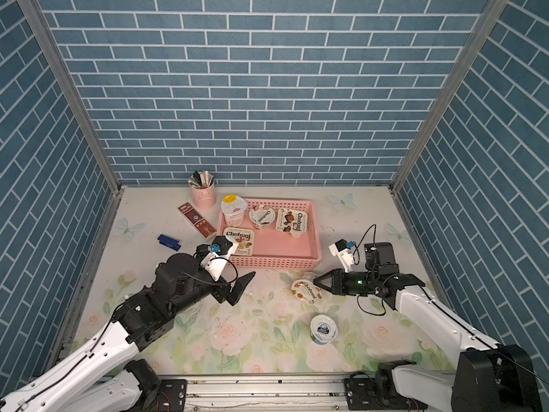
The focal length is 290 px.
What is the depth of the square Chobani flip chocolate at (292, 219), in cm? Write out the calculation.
Real size ≈ 11.7 cm
Edges: (276, 219), (308, 219)
Size in the image = 308 - 276 = 32 px
Distance from the camera = focal length * real size / size in the image = 290 * 11.7 / 32 = 106.0 cm
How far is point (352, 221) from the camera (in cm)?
112.0
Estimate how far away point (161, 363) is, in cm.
80.7
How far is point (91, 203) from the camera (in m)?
1.093
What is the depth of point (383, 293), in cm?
63.2
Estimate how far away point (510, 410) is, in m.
0.418
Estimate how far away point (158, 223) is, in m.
1.110
